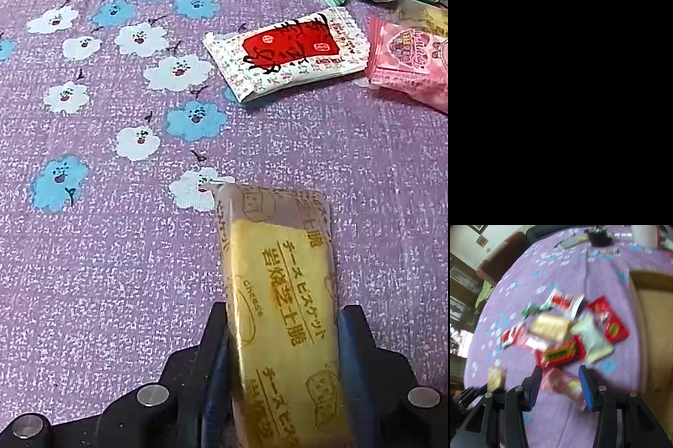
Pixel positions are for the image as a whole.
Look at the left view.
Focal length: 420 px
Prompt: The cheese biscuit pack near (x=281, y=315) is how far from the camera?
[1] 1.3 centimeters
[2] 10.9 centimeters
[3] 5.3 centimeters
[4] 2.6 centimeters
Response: 2

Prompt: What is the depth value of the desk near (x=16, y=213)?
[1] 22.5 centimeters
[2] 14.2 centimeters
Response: 2

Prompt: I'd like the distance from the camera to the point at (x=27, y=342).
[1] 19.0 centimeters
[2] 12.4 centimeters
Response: 2

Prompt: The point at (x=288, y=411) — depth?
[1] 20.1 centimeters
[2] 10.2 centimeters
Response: 2

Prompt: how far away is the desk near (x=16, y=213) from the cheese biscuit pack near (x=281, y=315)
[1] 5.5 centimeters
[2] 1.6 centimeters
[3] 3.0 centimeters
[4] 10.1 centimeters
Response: 4

